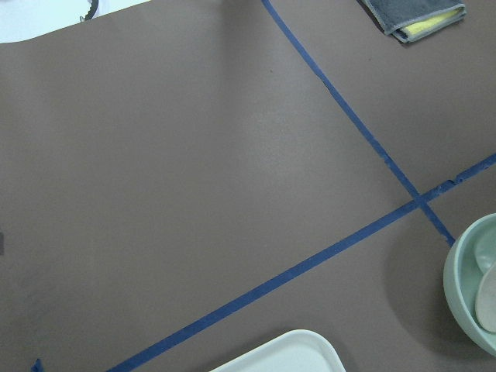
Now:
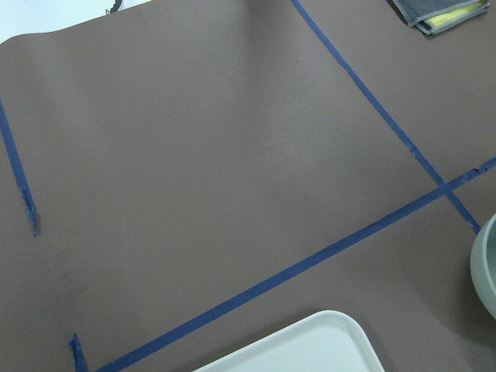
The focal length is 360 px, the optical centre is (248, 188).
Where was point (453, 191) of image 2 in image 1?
[428, 203]
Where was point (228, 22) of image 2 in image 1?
[202, 31]
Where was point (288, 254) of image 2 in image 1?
[260, 271]
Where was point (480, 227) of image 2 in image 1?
[454, 240]
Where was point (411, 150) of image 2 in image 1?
[386, 162]
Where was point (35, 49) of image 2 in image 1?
[2, 59]
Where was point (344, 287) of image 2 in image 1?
[317, 304]
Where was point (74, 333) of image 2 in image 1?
[37, 358]
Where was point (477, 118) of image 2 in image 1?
[452, 128]
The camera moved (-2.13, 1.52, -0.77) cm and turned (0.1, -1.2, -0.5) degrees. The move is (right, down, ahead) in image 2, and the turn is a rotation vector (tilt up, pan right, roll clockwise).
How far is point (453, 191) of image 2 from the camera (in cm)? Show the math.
In image 1: (428, 203)
Lens distortion: small
With the camera's turn undone = (428, 203) rotated by (-0.1, 1.2, 0.5) degrees = (437, 205)
Disparity in x = 437 - 453 = -16 px
Pixels from centre = 437 - 248 = 189 px
Depth = (focal length * move right - pixels from centre * move ahead) / disparity = (360 * (-2.13) - 189 * (-0.77)) / (-16) = (-766.8 - (-145.53)) / (-16) = -621.27 / (-16) = 38.8 cm
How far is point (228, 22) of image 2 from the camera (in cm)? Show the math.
In image 1: (202, 31)
Lens distortion: small
With the camera's turn undone = (202, 31) rotated by (-0.1, 1.2, 0.5) degrees = (211, 32)
Disparity in x = 211 - 228 = -17 px
Pixels from centre = 211 - 248 = -37 px
Depth = (focal length * move right - pixels from centre * move ahead) / disparity = (360 * (-2.13) - (-37) * (-0.77)) / (-17) = (-766.8 - 28.49) / (-17) = -795.29 / (-17) = 46.8 cm
